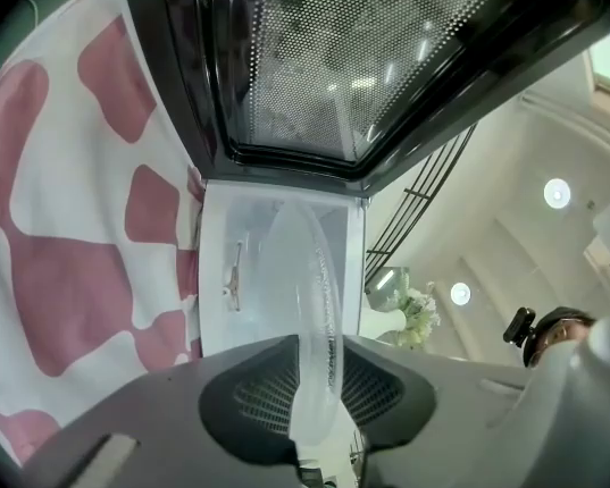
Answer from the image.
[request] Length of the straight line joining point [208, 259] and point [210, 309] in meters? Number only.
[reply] 0.066
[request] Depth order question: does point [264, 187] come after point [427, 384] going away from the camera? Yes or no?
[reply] yes
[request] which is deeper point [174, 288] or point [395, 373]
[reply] point [174, 288]
